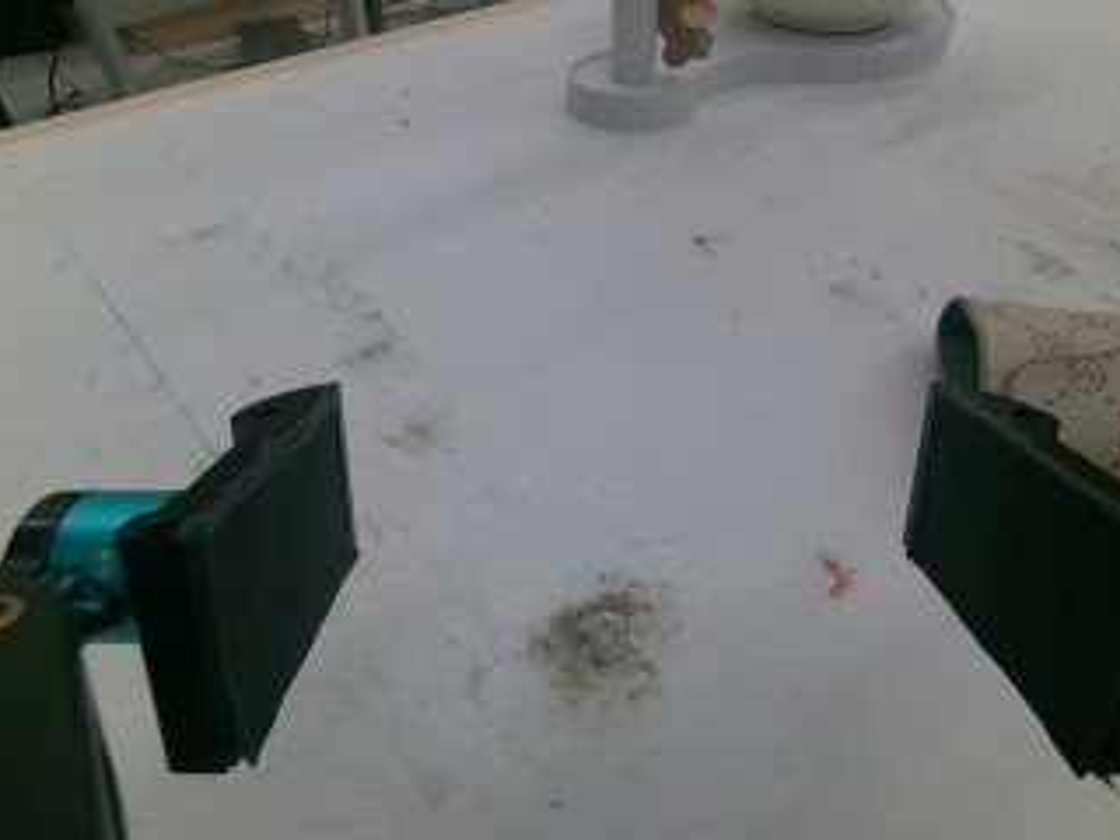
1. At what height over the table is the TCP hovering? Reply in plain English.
To bring its tips level with the table, the hand must descend 2.3 inches.
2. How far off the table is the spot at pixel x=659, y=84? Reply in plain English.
Measured up from the table, the spot at pixel x=659, y=84 is at 0.7 inches.
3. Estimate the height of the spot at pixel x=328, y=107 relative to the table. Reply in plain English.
Measured up from the table, the spot at pixel x=328, y=107 is at 0.0 inches.
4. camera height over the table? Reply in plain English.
The camera is 5.6 inches above the table.
